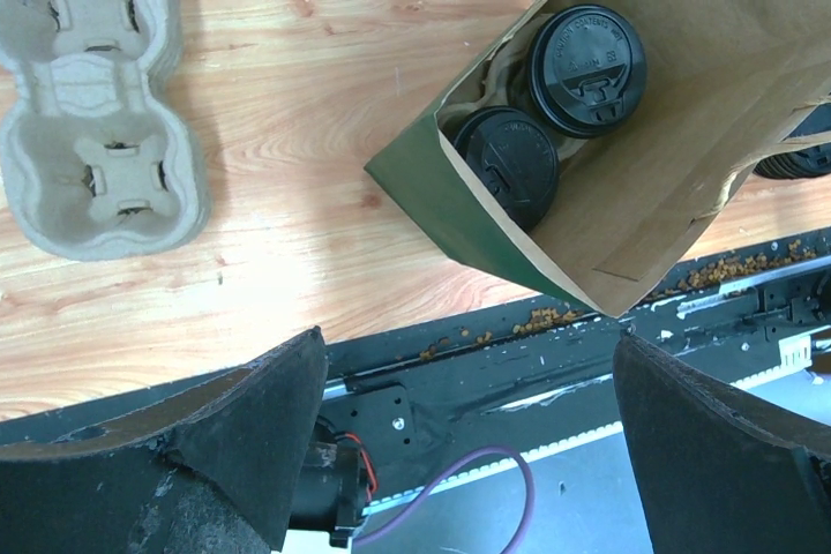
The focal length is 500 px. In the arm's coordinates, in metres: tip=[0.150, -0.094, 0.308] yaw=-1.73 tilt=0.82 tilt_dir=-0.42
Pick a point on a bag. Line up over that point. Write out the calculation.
Bag: pixel (748, 57)
Going straight down, the gripper lands at: (377, 265)
Offset right in the picture ≈ 0.205 m
Offset up in the picture ≈ 0.139 m
Picture right, in the arm's axes = (cos(yaw), sin(yaw)) = (cos(-1.73), sin(-1.73)) = (-0.159, -0.987)
Picture up, in the arm's axes = (-sin(yaw), cos(yaw)) = (0.987, -0.159)
Move = offset right · picture right + offset up · picture up = 0.205 · (-0.159, -0.987) + 0.139 · (0.987, -0.159) = (0.105, -0.224) m
Goal = tip + move = (0.150, -0.094) + (0.105, -0.224) = (0.255, -0.318) m
Length of the move = √(0.105² + (-0.224)²) = 0.247 m
Lined up before moving (within 0.02 m)? 0.247 ≥ 0.02, so no
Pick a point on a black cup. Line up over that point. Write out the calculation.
Black cup: pixel (578, 83)
Going straight down, the gripper lands at: (377, 265)
Offset right in the picture ≈ 0.128 m
Offset up in the picture ≈ 0.135 m
Picture right, in the arm's axes = (cos(yaw), sin(yaw)) = (cos(-1.73), sin(-1.73)) = (-0.159, -0.987)
Picture up, in the arm's axes = (-sin(yaw), cos(yaw)) = (0.987, -0.159)
Move = offset right · picture right + offset up · picture up = 0.128 · (-0.159, -0.987) + 0.135 · (0.987, -0.159) = (0.113, -0.148) m
Goal = tip + move = (0.150, -0.094) + (0.113, -0.148) = (0.263, -0.242) m
Length of the move = √(0.113² + (-0.148)²) = 0.186 m
Lined up before moving (within 0.02 m)? 0.186 ≥ 0.02, so no
